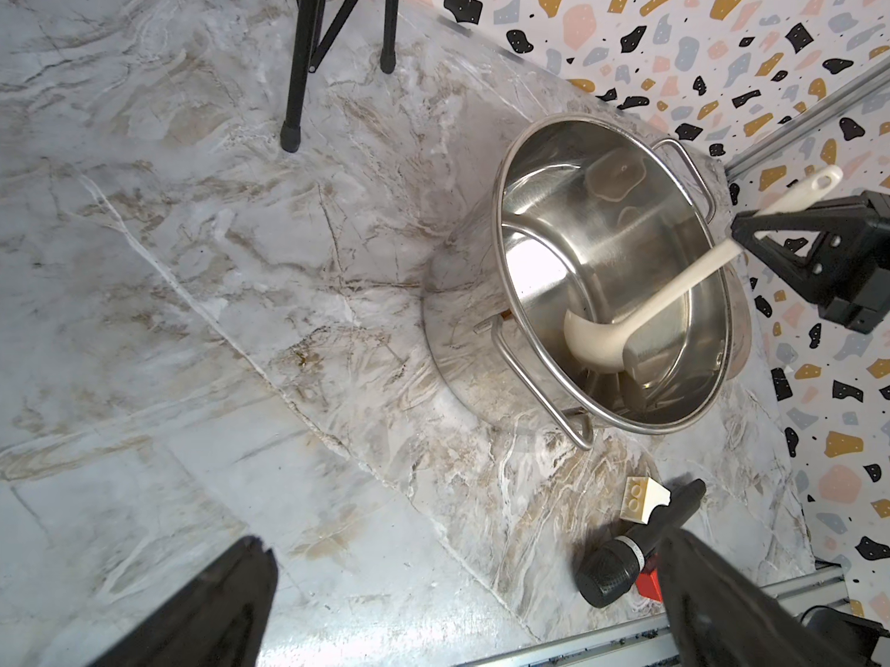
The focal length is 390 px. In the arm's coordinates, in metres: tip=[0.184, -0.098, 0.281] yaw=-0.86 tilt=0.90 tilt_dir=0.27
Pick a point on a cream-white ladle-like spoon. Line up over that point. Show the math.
Cream-white ladle-like spoon: pixel (596, 342)
Going straight down, the gripper lands at: (311, 496)
Gap right in the picture ≈ 0.266 m
Gap up in the picture ≈ 0.140 m
Picture right, in the arm's axes = (cos(yaw), sin(yaw)) = (cos(-0.86), sin(-0.86)) = (0.652, -0.758)
Picture up, in the arm's axes = (-sin(yaw), cos(yaw)) = (0.758, 0.652)
Move = gap right · picture right + gap up · picture up = 0.266 · (0.652, -0.758) + 0.140 · (0.758, 0.652) = (0.280, -0.110) m
Goal = tip + move = (0.184, -0.098) + (0.280, -0.110) = (0.464, -0.208) m
Distance to move = √(0.280² + (-0.110)²) = 0.301 m
Lined up before moving (within 0.02 m)? 0.301 ≥ 0.02, so no
